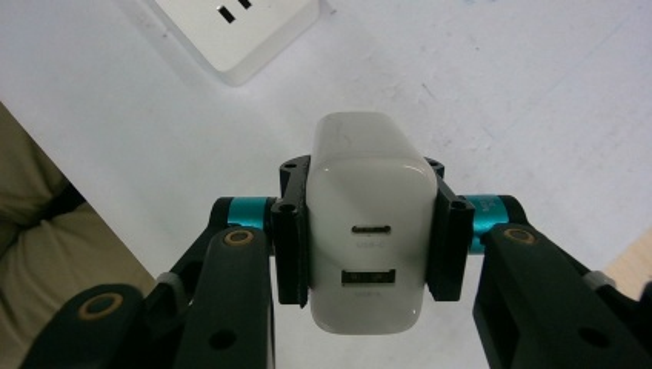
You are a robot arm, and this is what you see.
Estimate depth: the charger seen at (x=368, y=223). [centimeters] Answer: 8.6 centimeters.
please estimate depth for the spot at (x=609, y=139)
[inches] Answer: 9.3 inches.
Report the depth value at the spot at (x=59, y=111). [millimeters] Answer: 238 millimeters.
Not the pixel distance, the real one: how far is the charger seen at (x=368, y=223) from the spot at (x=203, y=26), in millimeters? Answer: 188 millimeters.
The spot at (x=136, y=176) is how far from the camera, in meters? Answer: 0.237 meters.
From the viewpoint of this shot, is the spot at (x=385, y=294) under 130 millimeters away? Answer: Yes.
